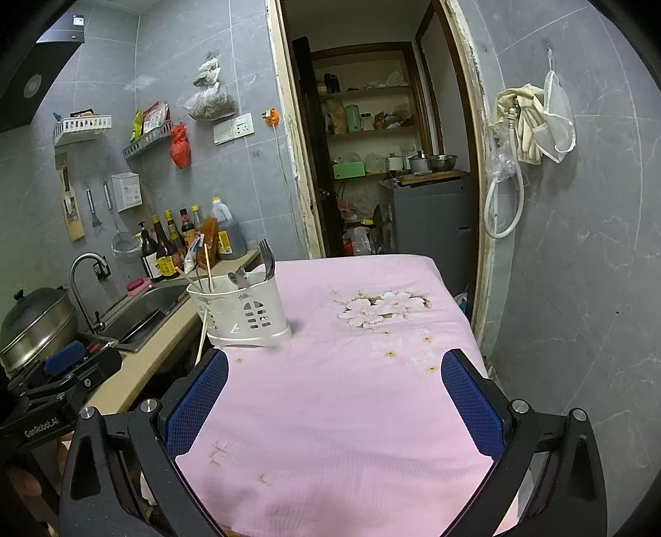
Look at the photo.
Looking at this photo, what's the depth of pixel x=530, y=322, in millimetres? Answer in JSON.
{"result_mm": 744}

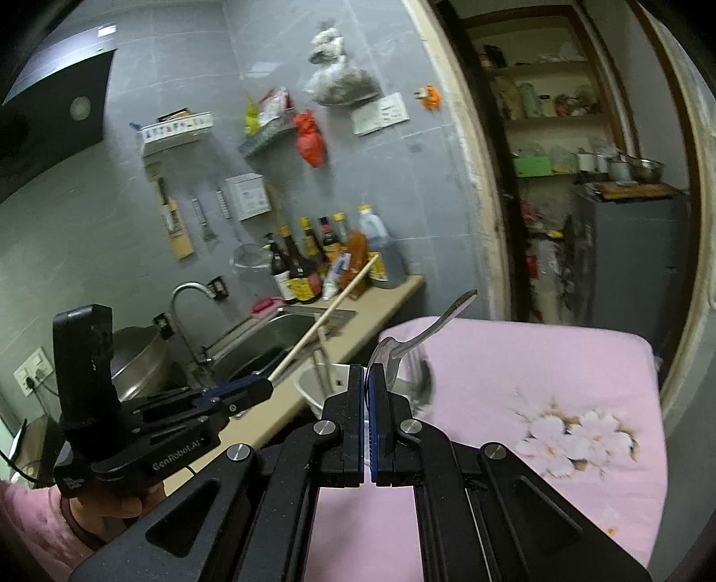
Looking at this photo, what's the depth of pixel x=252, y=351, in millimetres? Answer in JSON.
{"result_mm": 839}

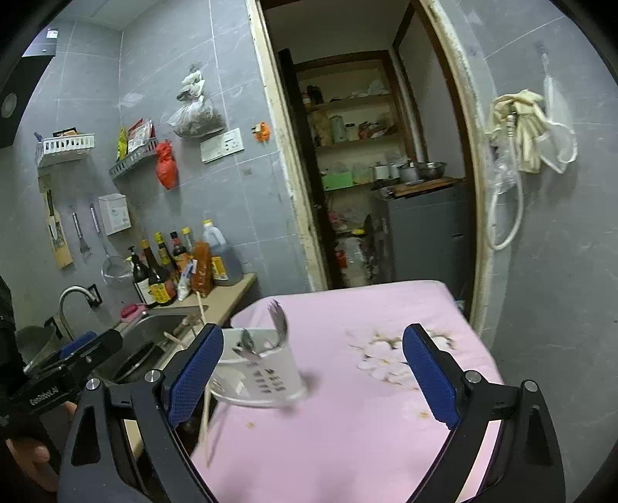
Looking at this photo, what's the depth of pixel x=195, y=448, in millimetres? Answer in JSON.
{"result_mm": 265}

